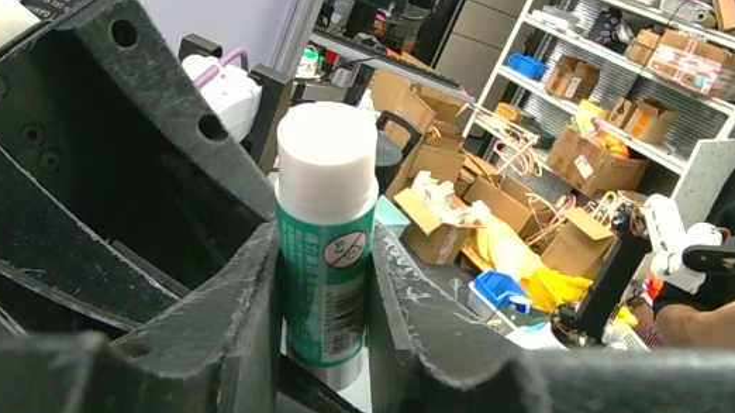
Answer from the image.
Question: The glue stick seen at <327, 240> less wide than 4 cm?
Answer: yes

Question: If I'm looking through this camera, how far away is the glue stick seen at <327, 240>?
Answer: about 11.3 cm

